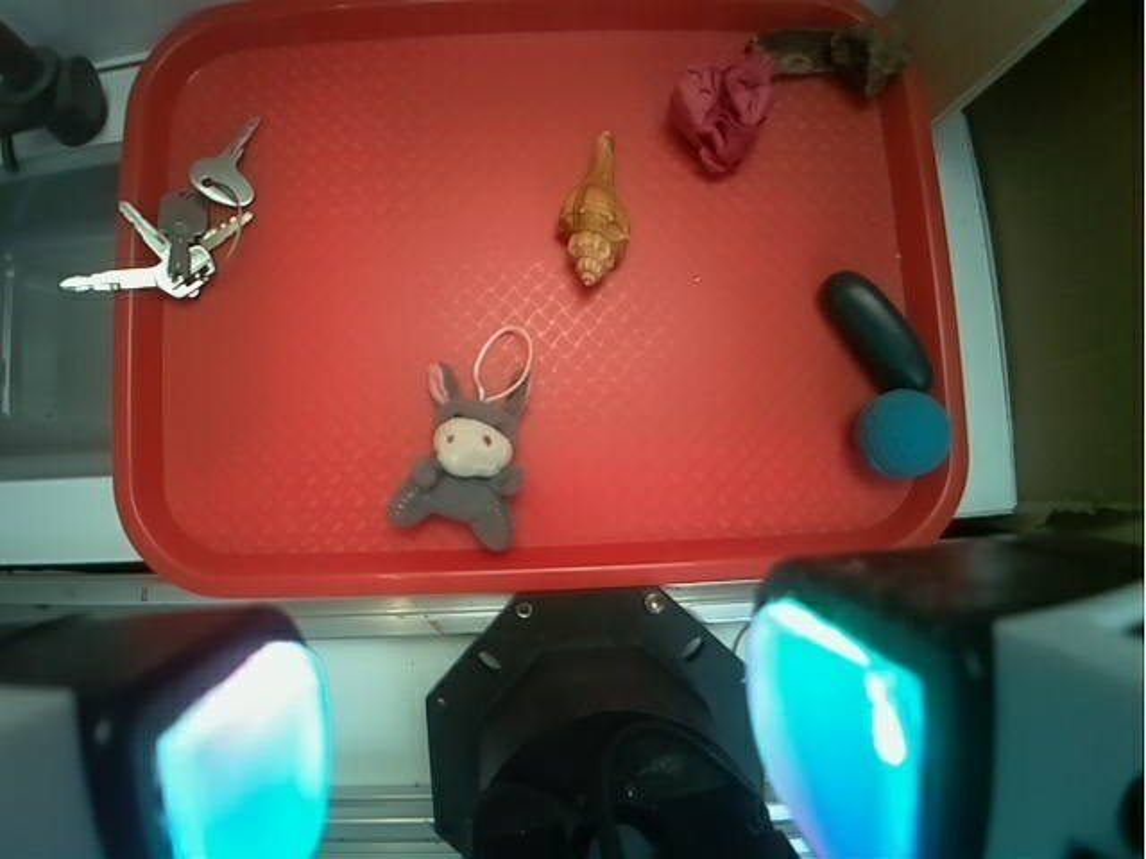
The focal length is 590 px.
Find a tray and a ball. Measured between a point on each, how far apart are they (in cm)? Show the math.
Tray: at (144, 466), depth ≈ 27.0 cm
Ball: at (899, 433), depth ≈ 25.9 cm
Offset in the image plane ≈ 35.0 cm
Depth offset = 27.0 - 25.9 = 1.1 cm
Distance = √(offset in the image plane² + depth offset²) = √(35.0² + 1.1²) = 35.0 cm
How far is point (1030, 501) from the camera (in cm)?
28.2
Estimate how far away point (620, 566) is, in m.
0.266
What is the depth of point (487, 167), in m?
0.294
